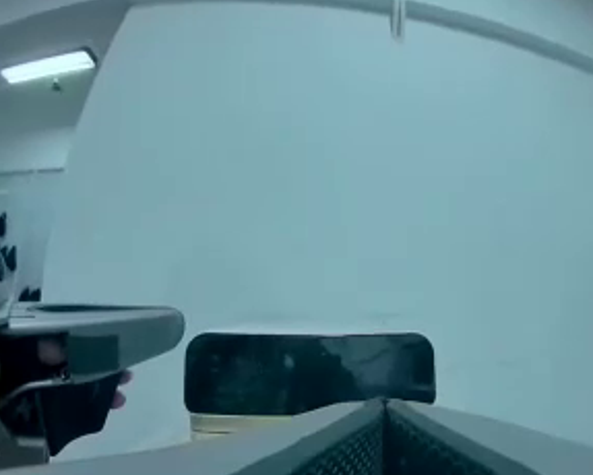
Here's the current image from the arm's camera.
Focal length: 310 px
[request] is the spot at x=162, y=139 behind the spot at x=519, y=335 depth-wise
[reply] yes
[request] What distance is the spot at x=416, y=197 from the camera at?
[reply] In camera coordinates, the spot at x=416, y=197 has a depth of 0.813 metres.
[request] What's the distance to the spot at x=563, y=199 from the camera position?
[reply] The camera is separated from the spot at x=563, y=199 by 0.775 metres.
